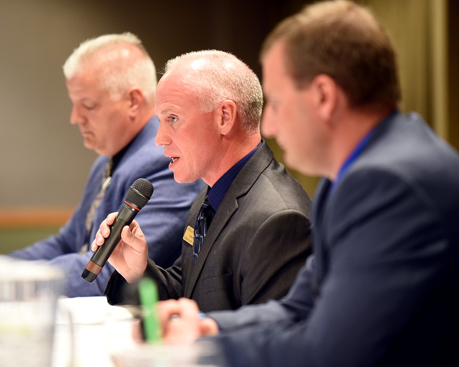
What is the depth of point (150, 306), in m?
2.284
